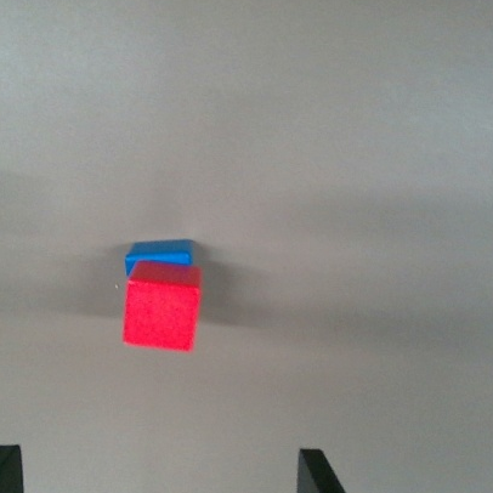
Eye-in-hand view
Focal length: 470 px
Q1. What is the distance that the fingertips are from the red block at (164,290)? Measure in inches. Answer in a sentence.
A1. The distance from the fingertips to the red block at (164,290) is 7 inches.

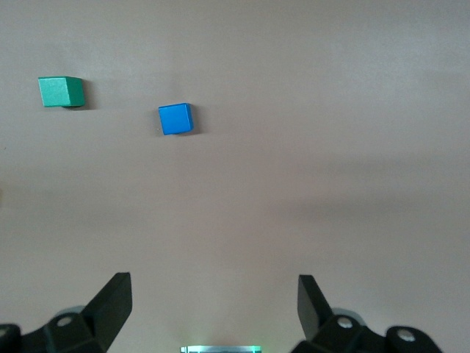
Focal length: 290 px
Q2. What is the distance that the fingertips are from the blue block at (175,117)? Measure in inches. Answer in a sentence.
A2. The distance from the fingertips to the blue block at (175,117) is 15 inches.

